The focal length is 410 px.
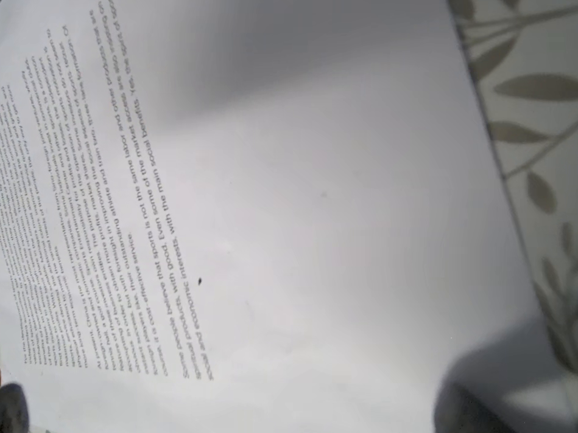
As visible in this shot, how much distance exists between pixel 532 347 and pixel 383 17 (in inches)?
2.78

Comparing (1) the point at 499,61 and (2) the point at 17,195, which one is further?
(2) the point at 17,195

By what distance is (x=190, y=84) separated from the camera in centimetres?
12.4

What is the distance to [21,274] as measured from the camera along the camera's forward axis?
22.3 cm

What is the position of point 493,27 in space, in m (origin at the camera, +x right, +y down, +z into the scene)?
(0.038, -0.034, 0.081)

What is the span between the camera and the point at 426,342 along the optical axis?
0.10 m

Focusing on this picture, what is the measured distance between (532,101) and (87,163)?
155 millimetres

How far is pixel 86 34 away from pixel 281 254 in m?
0.11

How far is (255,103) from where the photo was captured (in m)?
0.11

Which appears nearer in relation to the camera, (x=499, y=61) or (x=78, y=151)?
(x=499, y=61)

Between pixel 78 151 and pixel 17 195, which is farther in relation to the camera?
pixel 17 195

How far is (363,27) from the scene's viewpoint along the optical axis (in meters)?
0.09

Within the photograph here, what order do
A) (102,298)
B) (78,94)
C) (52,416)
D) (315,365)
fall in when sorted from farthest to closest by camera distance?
(52,416) > (102,298) > (78,94) > (315,365)

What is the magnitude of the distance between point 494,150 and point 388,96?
0.077ft

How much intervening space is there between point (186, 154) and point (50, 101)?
0.295 feet

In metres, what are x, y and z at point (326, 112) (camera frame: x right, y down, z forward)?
(0.009, -0.025, 0.102)

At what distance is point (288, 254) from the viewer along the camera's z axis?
0.12 meters

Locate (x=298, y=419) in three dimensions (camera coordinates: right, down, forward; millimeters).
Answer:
(1, 56, 131)

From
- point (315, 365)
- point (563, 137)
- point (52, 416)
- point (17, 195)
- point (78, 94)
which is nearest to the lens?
point (563, 137)

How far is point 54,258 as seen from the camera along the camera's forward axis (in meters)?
0.20

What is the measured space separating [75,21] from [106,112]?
3.8cm

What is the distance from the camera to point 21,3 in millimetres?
168

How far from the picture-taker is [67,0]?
0.486 feet
